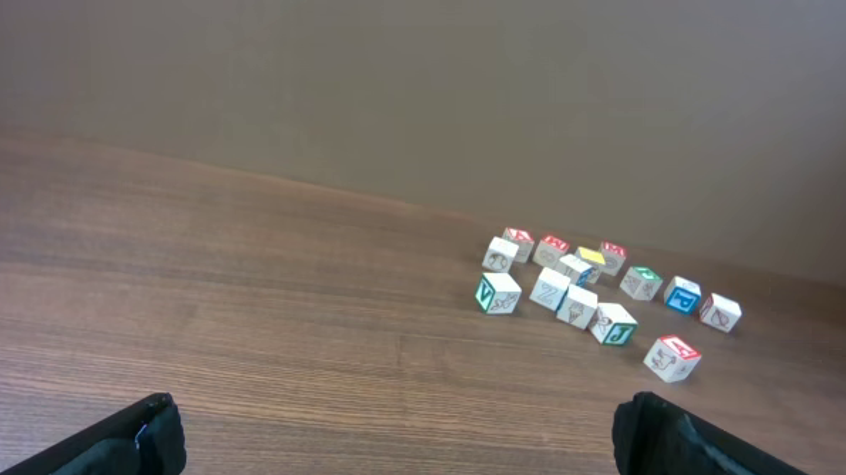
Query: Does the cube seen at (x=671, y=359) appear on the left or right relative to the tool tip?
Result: right
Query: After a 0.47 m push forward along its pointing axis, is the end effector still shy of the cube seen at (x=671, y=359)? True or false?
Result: false
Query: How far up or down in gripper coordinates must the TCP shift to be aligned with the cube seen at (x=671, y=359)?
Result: 0.198 m down
